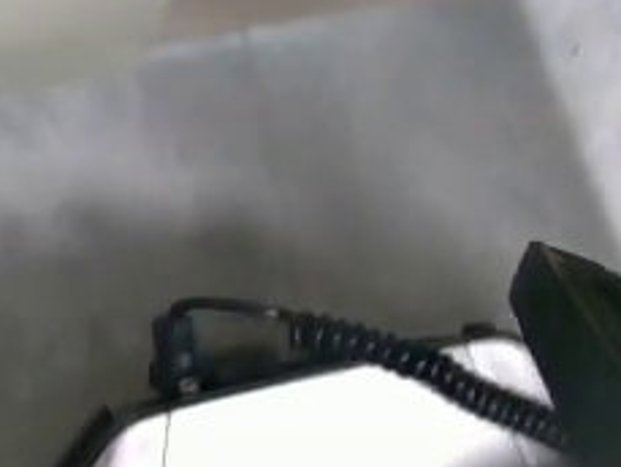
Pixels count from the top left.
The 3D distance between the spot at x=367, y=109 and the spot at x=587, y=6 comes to 22 centimeters.
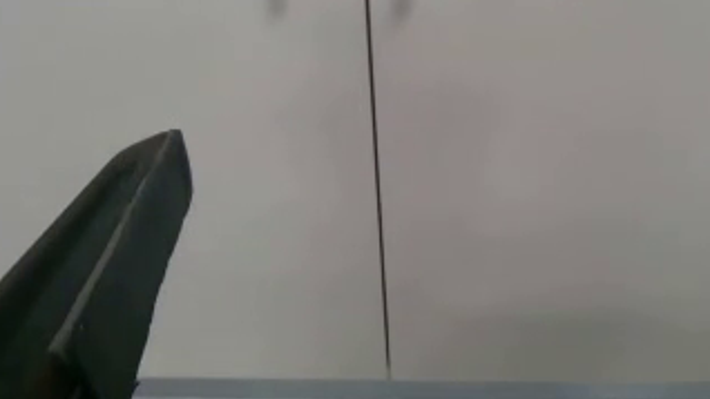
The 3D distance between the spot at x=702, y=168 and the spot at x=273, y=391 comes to 55 centimeters.
